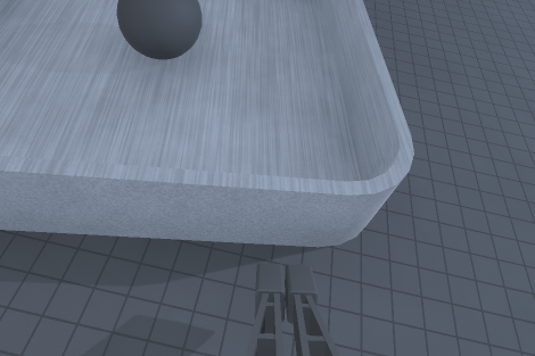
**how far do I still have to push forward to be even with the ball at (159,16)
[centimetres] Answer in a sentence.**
For the fingertips to be even with the ball at (159,16), the arm must advance 9.2 cm.

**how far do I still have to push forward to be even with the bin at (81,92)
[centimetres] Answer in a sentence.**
For the fingertips to be even with the bin at (81,92), the arm must advance 9.3 cm.

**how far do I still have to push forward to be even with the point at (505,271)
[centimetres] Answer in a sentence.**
For the fingertips to be even with the point at (505,271), the arm must advance 4.5 cm.

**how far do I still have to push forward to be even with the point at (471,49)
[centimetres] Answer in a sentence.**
For the fingertips to be even with the point at (471,49), the arm must advance 21.3 cm.

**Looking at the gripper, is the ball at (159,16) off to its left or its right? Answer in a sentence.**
Measured against the claw, the ball at (159,16) lies left.

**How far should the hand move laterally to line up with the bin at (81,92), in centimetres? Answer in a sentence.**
Lining my fingers up with the bin at (81,92) takes a sideways move of 12.8 cm left.

